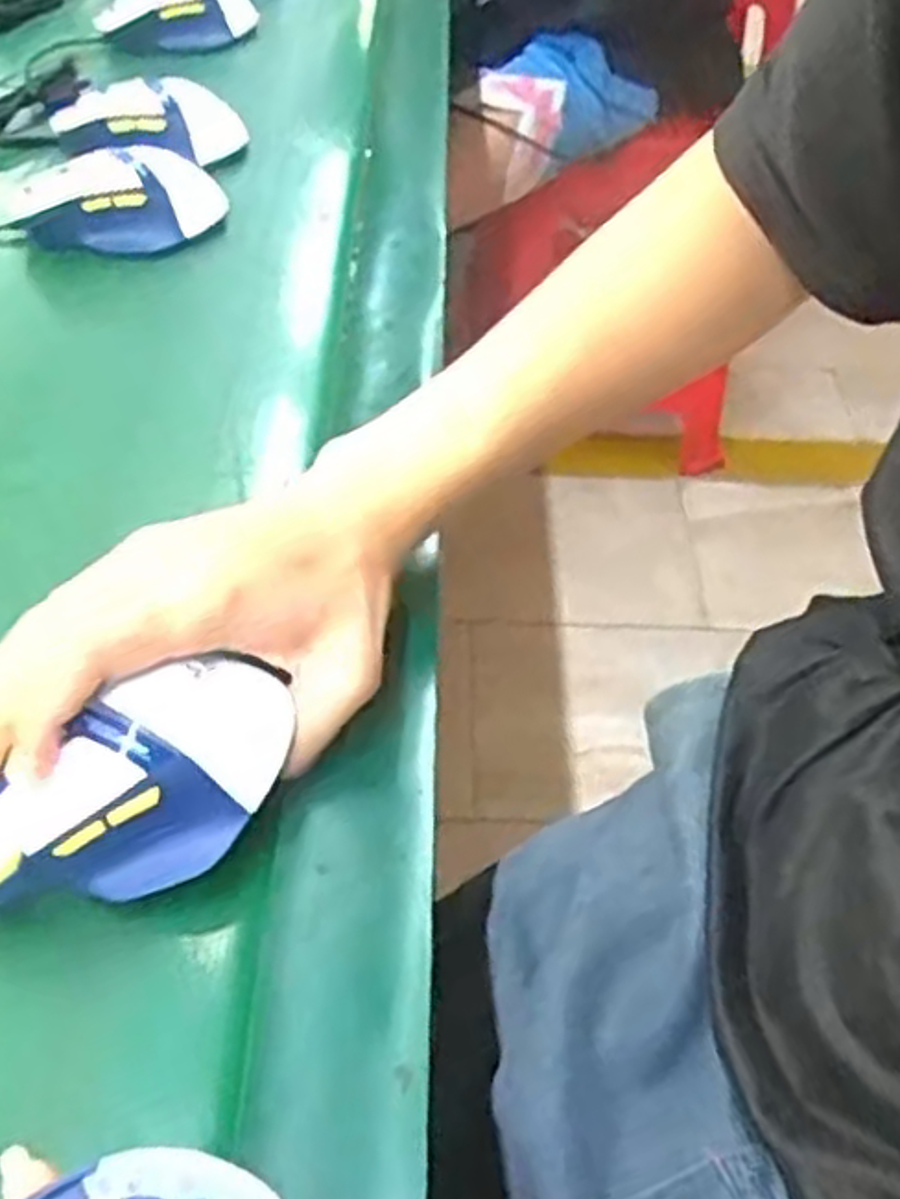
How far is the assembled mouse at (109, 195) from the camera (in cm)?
64.7
